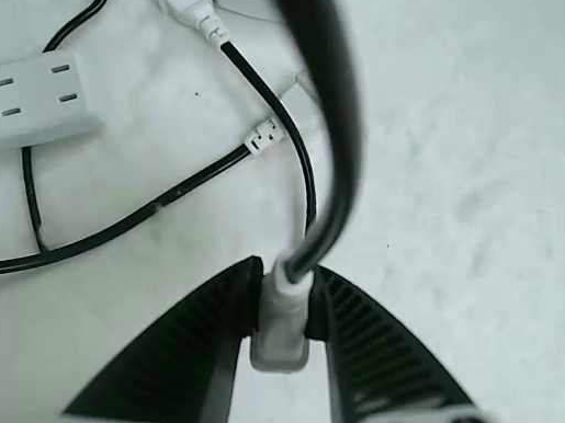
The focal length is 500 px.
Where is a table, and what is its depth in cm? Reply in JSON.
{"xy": [519, 170], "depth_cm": 21.4}
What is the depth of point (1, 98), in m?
0.193
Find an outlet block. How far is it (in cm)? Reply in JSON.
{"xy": [31, 99], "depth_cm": 19.4}
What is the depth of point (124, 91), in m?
0.221
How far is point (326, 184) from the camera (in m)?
0.212
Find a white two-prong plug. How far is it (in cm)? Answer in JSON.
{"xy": [279, 334], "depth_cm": 12.7}
